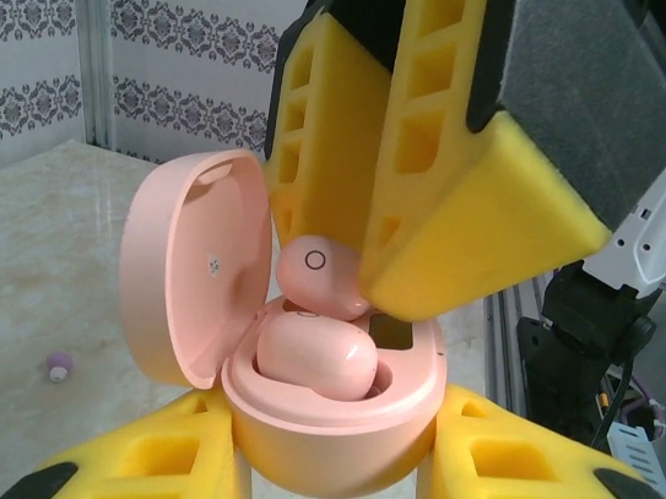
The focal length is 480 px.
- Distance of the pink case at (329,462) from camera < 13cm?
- yes
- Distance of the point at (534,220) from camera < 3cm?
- no
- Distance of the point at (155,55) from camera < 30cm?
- no
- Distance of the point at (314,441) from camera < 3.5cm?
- no
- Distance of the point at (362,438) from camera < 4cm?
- no
